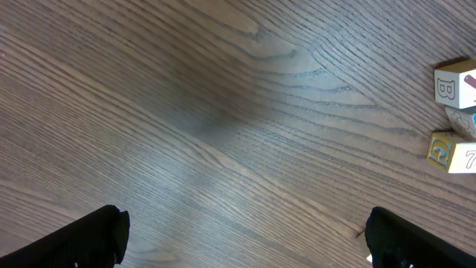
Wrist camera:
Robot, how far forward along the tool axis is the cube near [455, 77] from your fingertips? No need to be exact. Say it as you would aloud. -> Twelve centimetres.
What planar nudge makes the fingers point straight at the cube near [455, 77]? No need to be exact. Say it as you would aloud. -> Right by seventeen centimetres; up by three centimetres.
